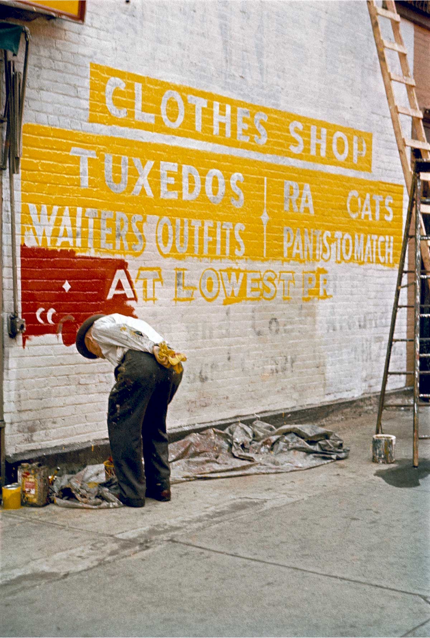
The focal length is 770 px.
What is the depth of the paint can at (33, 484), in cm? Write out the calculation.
Endpoints: (33, 462), (33, 506)
True size ~ 34.8 cm
Size in the image = 506 - 462 = 44 px
Distance from the camera = focal length * true size / size in the image = 770 * 34.8 / 44 = 609.0 cm
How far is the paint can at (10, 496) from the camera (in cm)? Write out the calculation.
Endpoints: (11, 484), (11, 509)
True size ~ 20.2 cm
Size in the image = 509 - 484 = 25 px
Distance from the camera = focal length * true size / size in the image = 770 * 20.2 / 25 = 622.2 cm
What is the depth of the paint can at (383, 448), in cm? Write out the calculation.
Endpoints: (383, 433), (383, 463)
True size ~ 30.0 cm
Size in the image = 463 - 433 = 30 px
Distance from the camera = focal length * true size / size in the image = 770 * 30.0 / 30 = 770.0 cm
